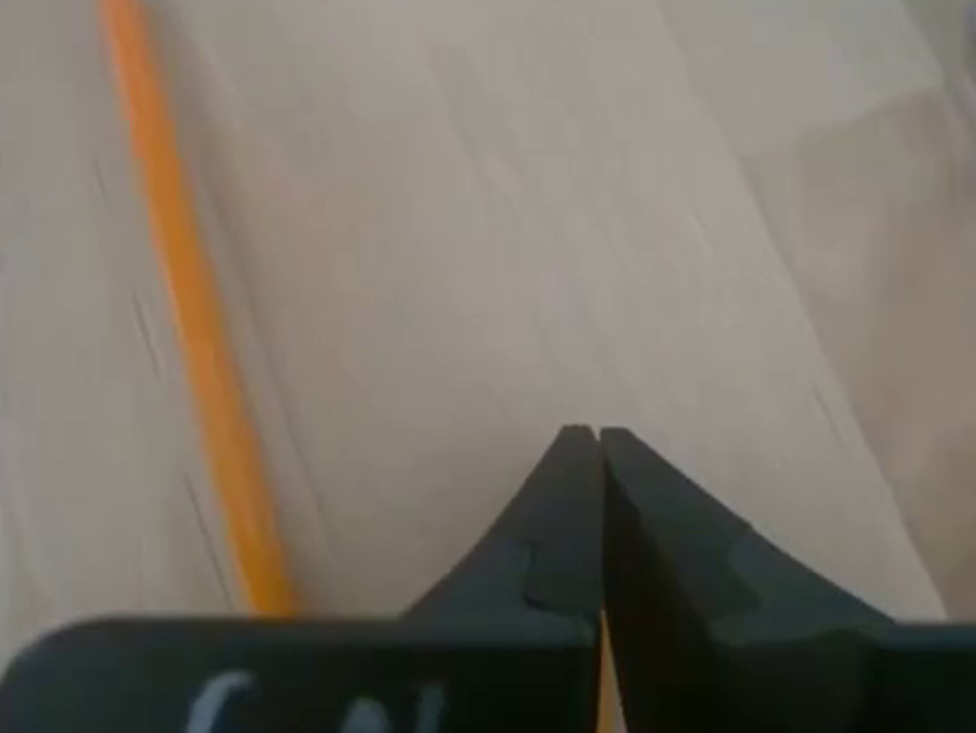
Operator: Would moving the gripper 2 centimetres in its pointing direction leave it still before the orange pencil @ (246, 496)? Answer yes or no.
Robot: no
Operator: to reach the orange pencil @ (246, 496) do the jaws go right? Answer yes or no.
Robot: no
